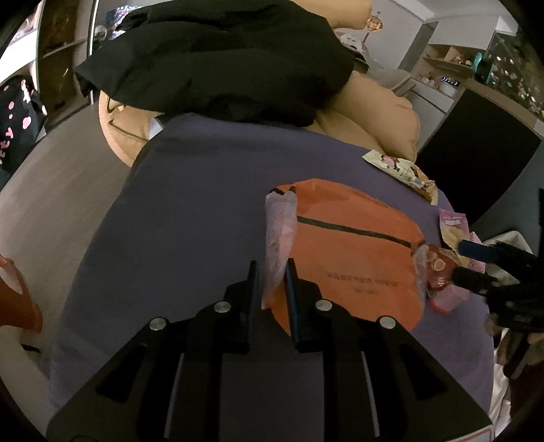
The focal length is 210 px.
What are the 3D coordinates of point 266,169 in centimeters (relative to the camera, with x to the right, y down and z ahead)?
(-0.4, -5.1, 21.7)

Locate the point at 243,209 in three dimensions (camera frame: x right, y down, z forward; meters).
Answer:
(-0.023, -0.007, 0.177)

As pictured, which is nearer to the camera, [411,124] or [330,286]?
[330,286]

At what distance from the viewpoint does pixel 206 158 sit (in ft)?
0.668

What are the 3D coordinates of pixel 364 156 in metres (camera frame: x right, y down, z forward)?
(0.153, -0.099, 0.304)

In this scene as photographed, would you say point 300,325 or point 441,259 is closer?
point 300,325

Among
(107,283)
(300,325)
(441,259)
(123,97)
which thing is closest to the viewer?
(300,325)

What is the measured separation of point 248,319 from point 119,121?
0.363 m

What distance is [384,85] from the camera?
1.560m

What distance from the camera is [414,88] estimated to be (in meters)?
1.870

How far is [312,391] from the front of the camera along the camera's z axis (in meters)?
0.098

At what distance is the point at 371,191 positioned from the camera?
0.250m

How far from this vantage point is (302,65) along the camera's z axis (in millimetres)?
282

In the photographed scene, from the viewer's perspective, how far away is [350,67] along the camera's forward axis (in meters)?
0.449

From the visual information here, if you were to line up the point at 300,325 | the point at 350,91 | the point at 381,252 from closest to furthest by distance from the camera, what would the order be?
the point at 300,325, the point at 381,252, the point at 350,91

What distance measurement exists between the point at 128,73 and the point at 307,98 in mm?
281

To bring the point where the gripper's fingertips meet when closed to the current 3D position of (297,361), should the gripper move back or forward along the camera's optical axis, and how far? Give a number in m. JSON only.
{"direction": "back", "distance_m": 0.019}

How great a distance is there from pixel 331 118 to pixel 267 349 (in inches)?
20.03

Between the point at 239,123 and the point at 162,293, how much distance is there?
0.716ft

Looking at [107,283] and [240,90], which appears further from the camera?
[240,90]

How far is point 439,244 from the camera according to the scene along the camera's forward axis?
0.760 ft

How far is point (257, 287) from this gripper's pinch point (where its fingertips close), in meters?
0.036

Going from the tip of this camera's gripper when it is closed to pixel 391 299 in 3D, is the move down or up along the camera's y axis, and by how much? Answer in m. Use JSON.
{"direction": "down", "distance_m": 0.023}

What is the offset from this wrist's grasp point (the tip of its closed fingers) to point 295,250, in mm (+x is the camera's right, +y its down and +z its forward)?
(16, -14, -2)

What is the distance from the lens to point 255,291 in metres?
0.091

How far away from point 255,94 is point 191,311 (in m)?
0.254

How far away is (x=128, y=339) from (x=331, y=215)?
161mm
